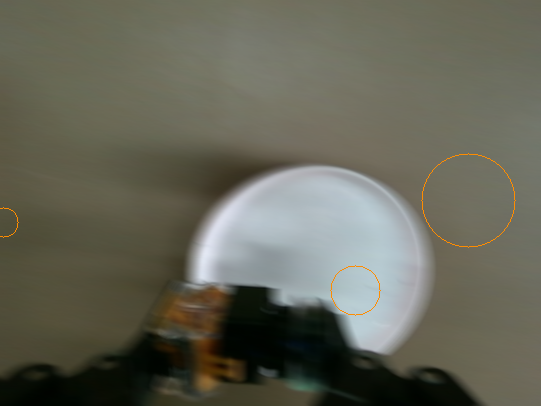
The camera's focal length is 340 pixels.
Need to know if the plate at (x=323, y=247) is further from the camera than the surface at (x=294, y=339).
Yes.
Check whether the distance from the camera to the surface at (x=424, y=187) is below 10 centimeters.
No.
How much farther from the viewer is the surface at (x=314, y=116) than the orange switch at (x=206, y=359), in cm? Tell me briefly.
The gap is 13.6 centimeters.
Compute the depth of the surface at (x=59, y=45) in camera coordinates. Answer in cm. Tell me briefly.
About 23.5 centimeters from the camera.
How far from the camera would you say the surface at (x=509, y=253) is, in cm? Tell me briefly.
28.4 centimeters.
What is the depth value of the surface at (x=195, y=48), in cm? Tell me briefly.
Somewhere near 23.8 centimeters.
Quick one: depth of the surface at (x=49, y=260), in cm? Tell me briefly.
That's 27.2 centimeters.
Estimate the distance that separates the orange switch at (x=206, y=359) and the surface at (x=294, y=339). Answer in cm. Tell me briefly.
Somewhere around 3.2 centimeters.
